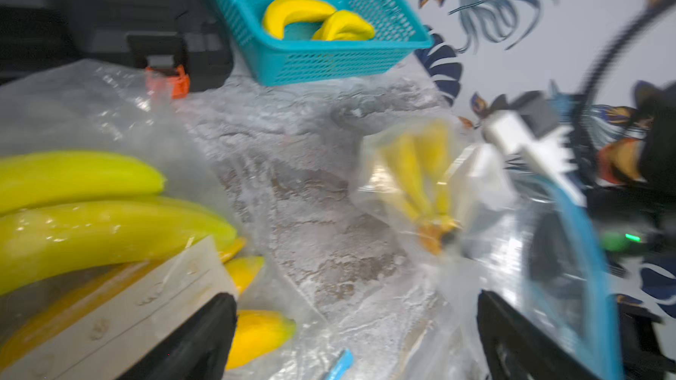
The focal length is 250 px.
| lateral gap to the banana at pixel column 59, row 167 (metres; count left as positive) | +0.178 |
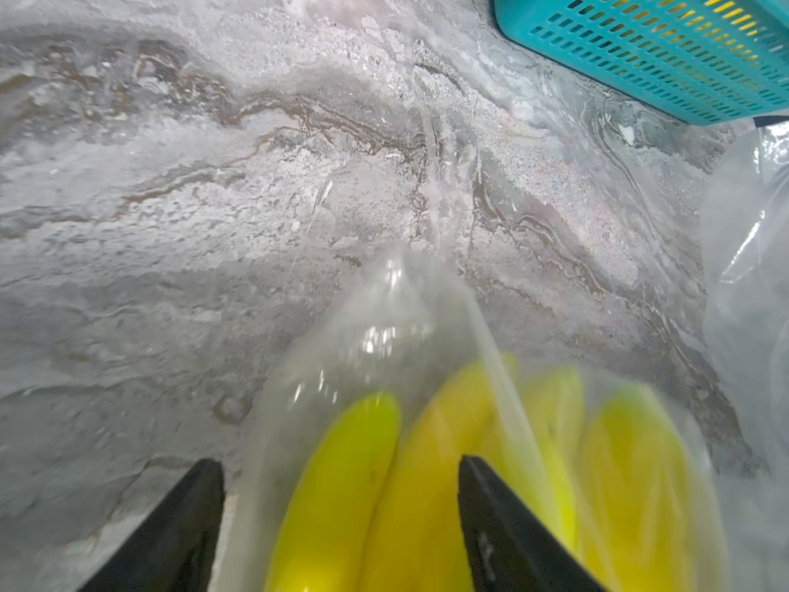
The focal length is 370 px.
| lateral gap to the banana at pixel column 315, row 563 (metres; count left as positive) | +0.009 |
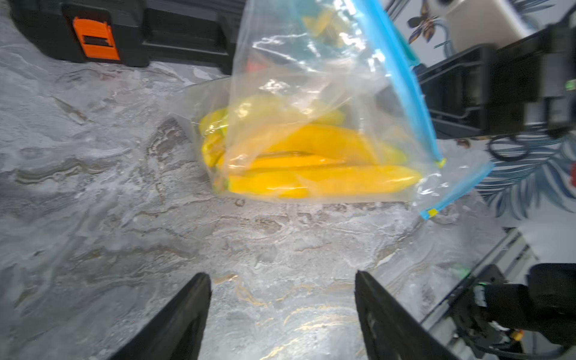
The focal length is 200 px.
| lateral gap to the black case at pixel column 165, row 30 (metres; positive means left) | +0.182 |
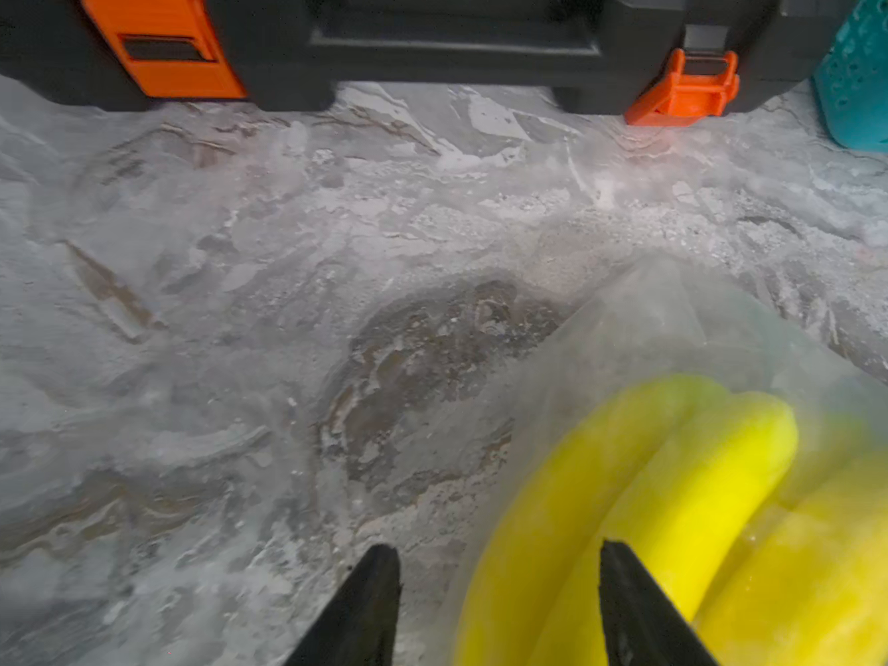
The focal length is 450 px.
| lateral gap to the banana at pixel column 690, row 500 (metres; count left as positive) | -0.050 |
